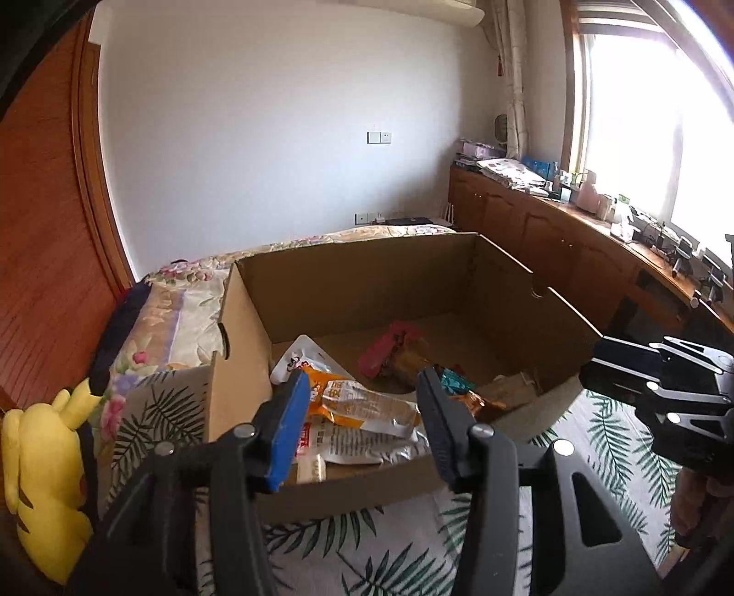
- depth difference (the spot at (179, 163) farther than the spot at (586, 227)): 0.4 metres.
- the spot at (330, 138) distance from viewpoint: 1.6 metres.
- the spot at (210, 254) camera depth: 1.8 metres.
- sensor-to-spot at (504, 150) distance: 1.7 metres.
- the spot at (376, 301) to the spot at (586, 227) dist: 1.3 metres.
